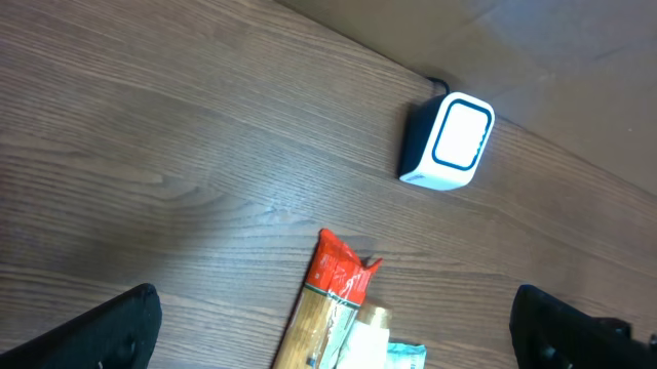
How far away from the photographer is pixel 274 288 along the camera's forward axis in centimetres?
41.2

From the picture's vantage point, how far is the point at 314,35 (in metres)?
0.448

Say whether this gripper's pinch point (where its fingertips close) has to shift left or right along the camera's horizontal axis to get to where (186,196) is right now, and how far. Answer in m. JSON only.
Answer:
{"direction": "left", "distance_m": 0.163}

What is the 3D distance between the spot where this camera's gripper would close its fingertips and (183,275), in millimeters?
332

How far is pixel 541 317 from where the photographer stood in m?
0.077

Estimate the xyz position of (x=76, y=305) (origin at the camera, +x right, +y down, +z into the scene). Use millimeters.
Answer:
(-258, 123, 336)

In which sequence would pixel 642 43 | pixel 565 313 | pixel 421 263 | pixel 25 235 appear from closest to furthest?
pixel 565 313
pixel 25 235
pixel 642 43
pixel 421 263

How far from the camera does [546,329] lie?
0.074 m

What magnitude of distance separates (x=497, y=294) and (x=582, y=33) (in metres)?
0.394

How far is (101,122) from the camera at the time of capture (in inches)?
13.85

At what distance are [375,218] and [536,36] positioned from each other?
293 millimetres

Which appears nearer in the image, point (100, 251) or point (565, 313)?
point (565, 313)

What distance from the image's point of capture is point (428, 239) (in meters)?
0.501

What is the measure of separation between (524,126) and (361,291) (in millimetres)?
420

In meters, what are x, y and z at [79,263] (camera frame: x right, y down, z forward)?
(-0.257, 0.081, 0.339)

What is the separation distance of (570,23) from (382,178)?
274 millimetres

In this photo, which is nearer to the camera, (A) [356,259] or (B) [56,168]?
(B) [56,168]

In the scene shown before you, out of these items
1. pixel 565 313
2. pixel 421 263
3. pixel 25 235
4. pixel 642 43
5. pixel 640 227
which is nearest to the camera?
pixel 565 313

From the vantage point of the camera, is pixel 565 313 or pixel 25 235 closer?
pixel 565 313

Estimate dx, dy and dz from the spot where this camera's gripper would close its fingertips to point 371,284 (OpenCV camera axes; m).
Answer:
(0.058, 0.103, 0.366)

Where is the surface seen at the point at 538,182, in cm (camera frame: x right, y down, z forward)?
(37.5, -0.5, 59.5)

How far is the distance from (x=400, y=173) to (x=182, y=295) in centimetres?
32.1

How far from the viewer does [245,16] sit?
16.34 inches

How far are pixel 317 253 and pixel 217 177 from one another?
0.508 feet

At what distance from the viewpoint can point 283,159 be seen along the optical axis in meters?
0.424

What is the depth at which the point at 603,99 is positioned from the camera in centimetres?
45.6

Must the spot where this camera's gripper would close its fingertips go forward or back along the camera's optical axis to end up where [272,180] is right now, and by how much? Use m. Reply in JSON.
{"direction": "forward", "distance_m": 0.322}
